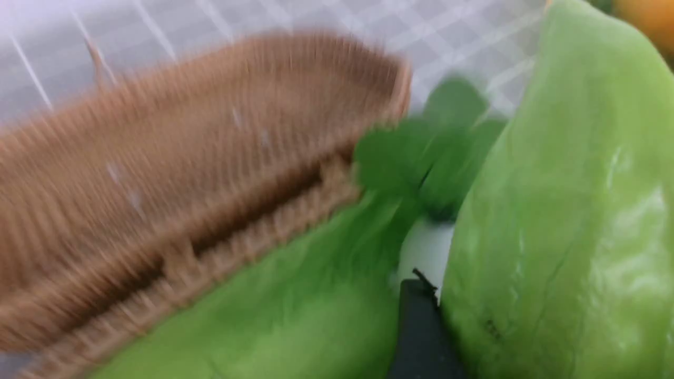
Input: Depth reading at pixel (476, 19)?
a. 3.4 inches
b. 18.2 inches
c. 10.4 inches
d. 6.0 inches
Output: b. 18.2 inches
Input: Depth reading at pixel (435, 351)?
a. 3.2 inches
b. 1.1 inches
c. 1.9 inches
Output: a. 3.2 inches
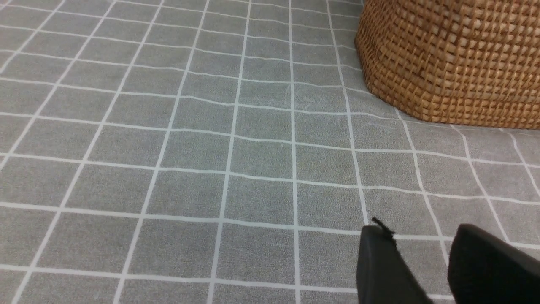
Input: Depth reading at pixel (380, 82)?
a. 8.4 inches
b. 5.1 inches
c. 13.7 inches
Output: c. 13.7 inches
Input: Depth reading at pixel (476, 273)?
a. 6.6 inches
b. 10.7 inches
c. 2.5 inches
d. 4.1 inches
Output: d. 4.1 inches
